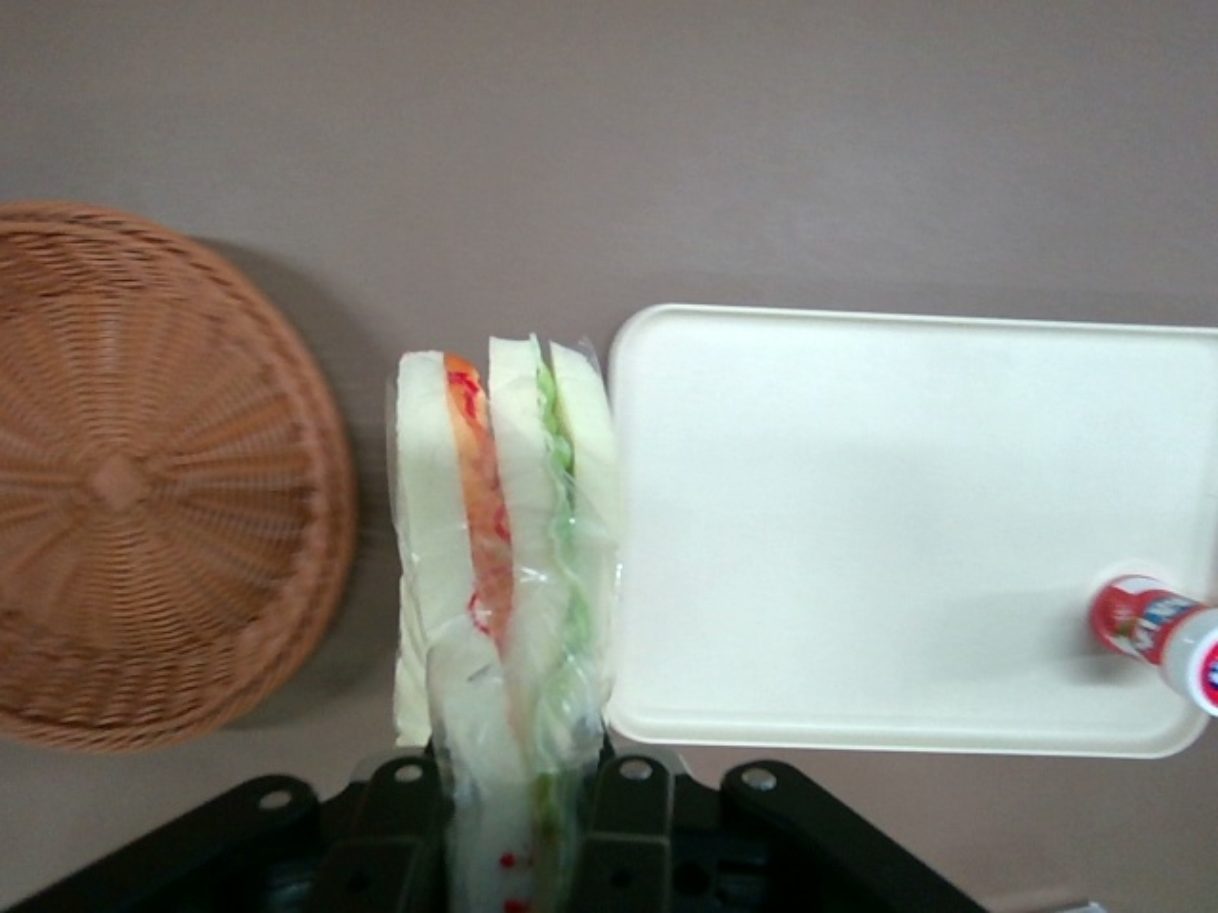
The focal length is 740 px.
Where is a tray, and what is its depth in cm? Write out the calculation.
Location: (916, 514)
Endpoints: (904, 749), (918, 318)
Apparent size = √((918 - 904)² + (749 - 318)²) = 431 px
Real size ≈ 26.8 cm
Distance = focal length · real size / apparent size = 740 · 26.8 / 431 = 46.0 cm
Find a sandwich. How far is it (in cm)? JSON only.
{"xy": [499, 552], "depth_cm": 13.4}
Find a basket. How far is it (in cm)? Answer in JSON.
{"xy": [132, 476], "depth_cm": 42.1}
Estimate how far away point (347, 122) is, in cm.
40.5
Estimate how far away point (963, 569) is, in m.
0.45
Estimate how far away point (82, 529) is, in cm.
42.6
